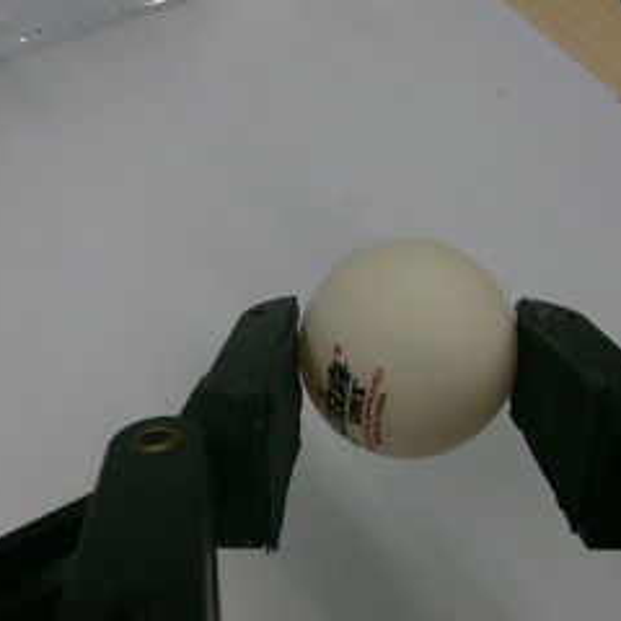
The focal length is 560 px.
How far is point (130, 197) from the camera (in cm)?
19.4
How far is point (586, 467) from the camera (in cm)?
7.4
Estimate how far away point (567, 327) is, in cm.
8.8
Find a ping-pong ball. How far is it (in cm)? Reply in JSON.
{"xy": [410, 342], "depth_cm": 8.2}
